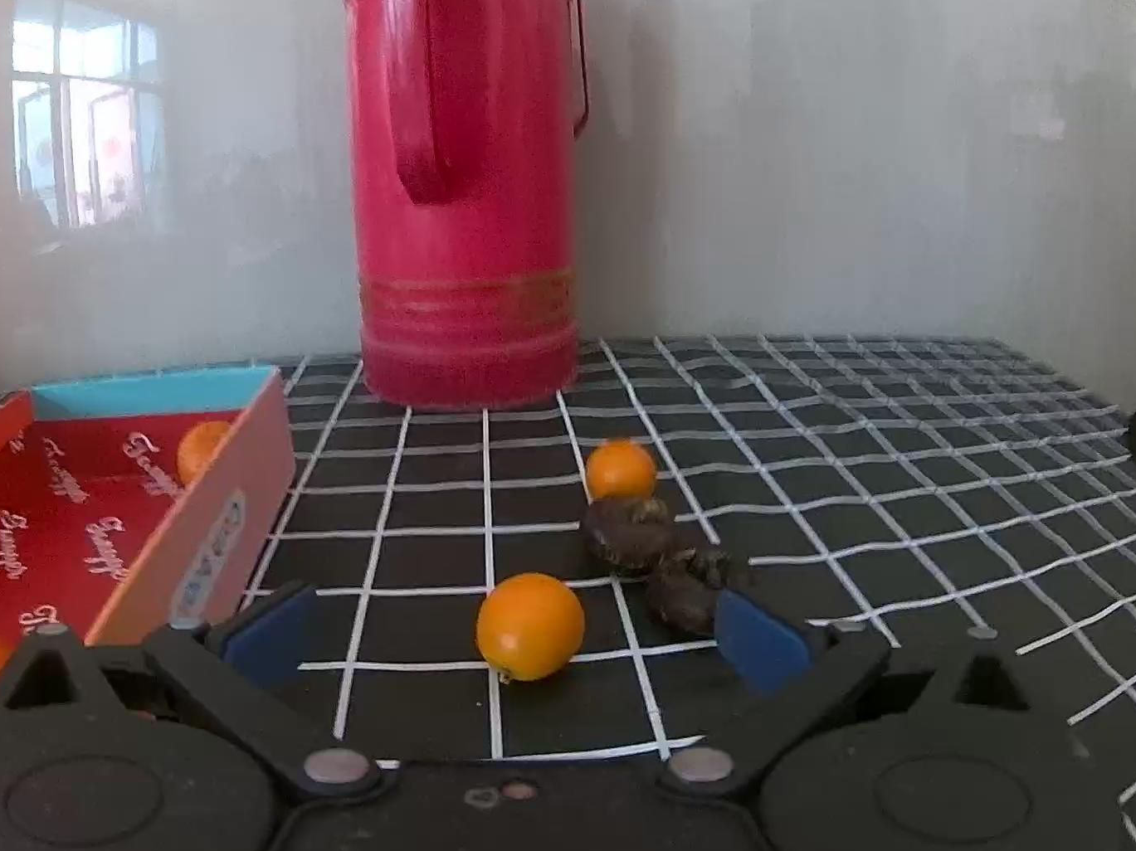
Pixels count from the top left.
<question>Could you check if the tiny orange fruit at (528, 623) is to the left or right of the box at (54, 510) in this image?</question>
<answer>right</answer>
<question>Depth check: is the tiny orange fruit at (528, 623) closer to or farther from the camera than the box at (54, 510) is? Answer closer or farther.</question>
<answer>closer</answer>
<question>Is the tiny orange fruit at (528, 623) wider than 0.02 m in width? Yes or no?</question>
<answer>Yes</answer>
